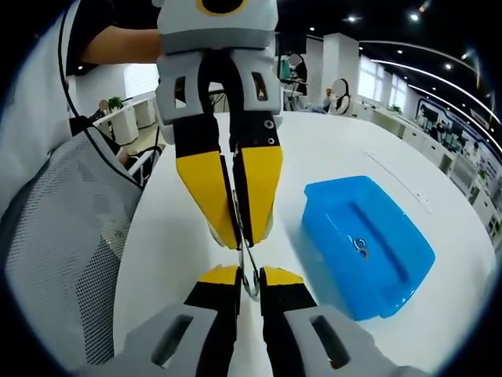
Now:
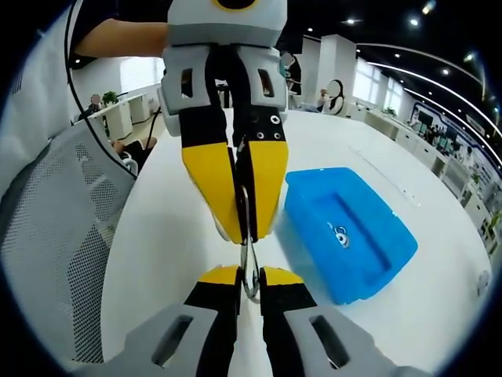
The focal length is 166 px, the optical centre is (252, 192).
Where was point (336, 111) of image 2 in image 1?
[343, 110]
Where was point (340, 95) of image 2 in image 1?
[346, 94]
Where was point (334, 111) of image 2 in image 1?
[341, 110]
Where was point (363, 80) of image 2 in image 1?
[367, 78]
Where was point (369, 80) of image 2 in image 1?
[373, 78]
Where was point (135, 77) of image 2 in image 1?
[139, 81]
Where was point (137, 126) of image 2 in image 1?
[143, 131]
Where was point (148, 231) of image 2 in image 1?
[157, 248]
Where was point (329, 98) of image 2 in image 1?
[335, 98]
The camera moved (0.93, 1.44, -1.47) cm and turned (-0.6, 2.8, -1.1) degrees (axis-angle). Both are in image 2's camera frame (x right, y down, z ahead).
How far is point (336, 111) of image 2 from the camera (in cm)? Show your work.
Same point in image 1: (343, 110)
Lens distortion: too large to triangulate
Depth ≈ 185.5 cm
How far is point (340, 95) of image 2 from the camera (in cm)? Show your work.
Same point in image 1: (346, 94)
Lens distortion: too large to triangulate
Depth ≈ 173.5 cm
